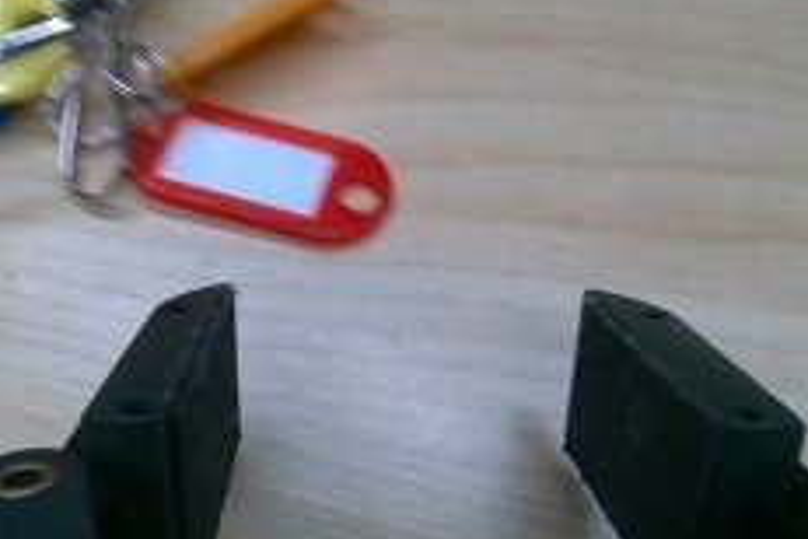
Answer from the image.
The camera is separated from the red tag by 13.4 cm.
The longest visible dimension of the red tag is 4.7 cm.
